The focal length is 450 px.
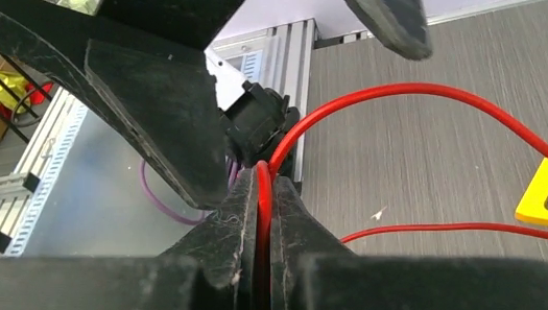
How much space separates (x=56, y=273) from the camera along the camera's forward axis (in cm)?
3.4

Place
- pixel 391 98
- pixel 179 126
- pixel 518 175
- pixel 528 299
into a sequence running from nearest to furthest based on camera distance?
pixel 528 299 → pixel 179 126 → pixel 518 175 → pixel 391 98

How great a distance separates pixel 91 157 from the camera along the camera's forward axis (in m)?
0.809

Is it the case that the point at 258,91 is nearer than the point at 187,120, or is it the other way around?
the point at 187,120

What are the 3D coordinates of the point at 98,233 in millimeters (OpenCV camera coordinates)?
(-266, 118, 691)

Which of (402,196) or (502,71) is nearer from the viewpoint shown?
(402,196)

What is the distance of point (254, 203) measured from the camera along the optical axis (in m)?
0.115

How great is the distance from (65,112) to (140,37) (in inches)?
32.95

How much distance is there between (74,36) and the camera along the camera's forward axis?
0.164 metres

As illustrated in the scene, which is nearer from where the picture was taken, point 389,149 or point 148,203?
point 389,149

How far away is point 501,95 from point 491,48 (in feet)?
0.288

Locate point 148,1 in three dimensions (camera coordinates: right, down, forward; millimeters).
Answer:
(-50, -61, 175)

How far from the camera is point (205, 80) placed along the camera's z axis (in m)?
0.193

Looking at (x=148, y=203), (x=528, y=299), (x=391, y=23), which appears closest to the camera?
(x=528, y=299)

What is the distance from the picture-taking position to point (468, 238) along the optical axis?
1.596 ft

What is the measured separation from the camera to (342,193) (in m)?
0.578

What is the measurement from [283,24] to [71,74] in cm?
70.7

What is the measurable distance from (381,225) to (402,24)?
459mm

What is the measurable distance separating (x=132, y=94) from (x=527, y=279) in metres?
0.152

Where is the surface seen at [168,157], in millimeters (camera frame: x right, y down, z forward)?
(-37, 1, 160)

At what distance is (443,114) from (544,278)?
0.593 m

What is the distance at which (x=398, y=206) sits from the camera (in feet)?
1.768

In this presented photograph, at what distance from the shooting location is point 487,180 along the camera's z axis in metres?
0.515
